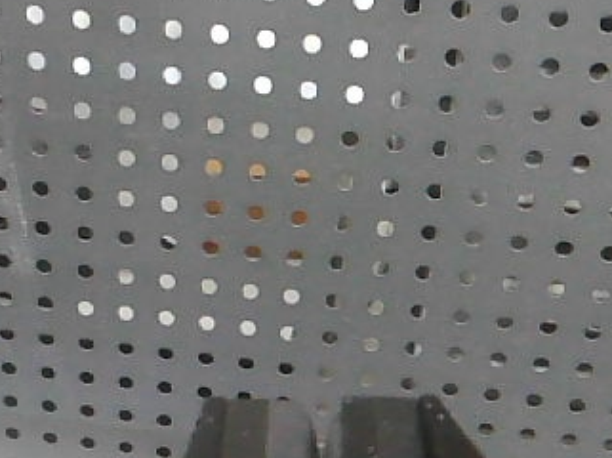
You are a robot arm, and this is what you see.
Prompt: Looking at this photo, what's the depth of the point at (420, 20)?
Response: 12.1 in

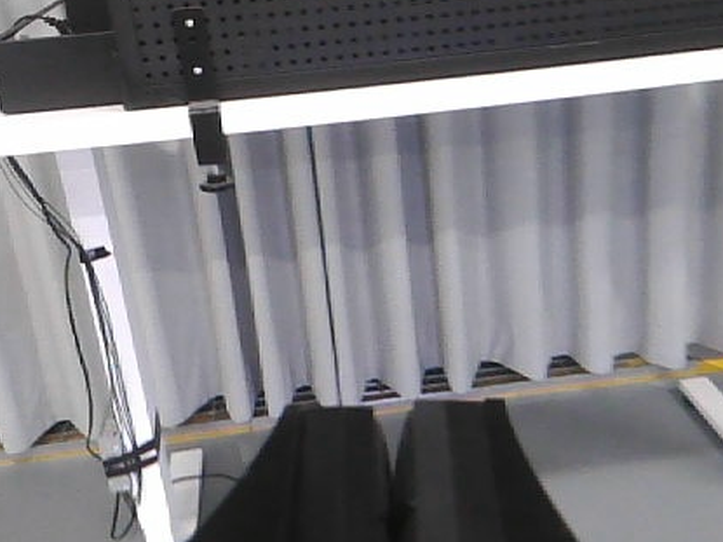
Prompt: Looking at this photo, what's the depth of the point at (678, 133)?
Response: 65.3 in

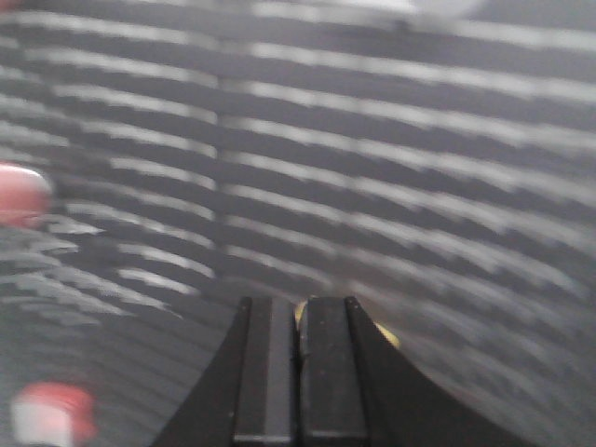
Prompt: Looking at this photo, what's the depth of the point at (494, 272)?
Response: 7.4 in

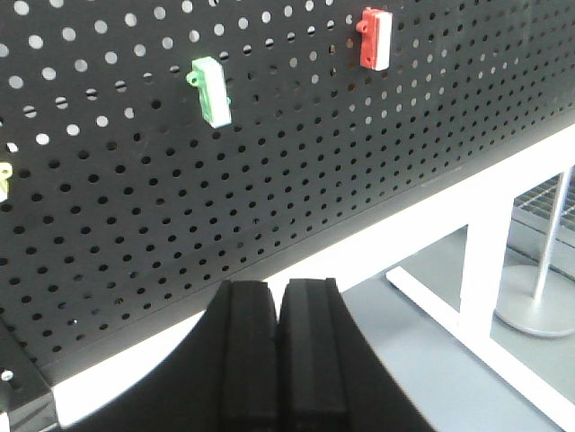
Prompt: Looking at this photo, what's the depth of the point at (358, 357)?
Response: 3.1 in

